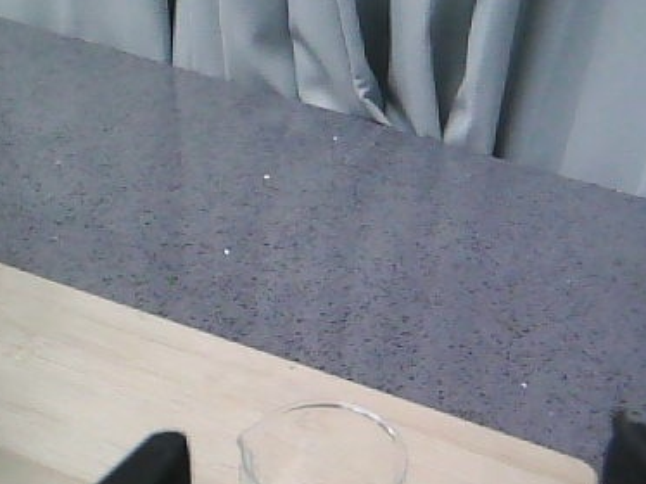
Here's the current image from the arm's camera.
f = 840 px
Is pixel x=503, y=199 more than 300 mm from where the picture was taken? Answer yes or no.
yes
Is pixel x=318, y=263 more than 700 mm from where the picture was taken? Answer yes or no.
no
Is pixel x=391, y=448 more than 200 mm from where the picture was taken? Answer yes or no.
yes
